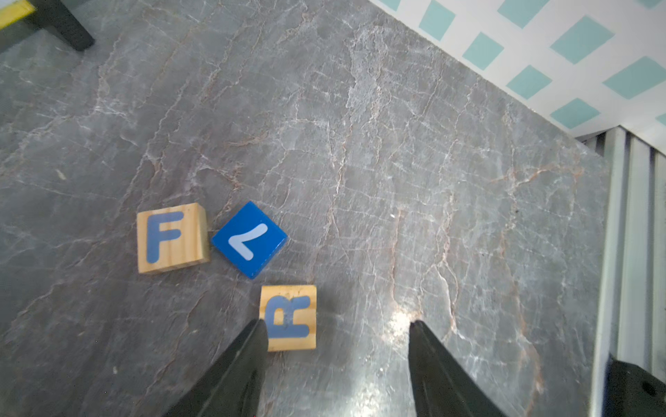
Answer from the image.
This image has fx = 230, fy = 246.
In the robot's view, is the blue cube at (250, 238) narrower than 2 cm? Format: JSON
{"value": false}
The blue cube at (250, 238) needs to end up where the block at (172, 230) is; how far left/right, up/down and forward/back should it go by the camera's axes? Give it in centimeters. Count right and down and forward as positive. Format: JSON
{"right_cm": -4.0, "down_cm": -0.4, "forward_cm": -0.6}
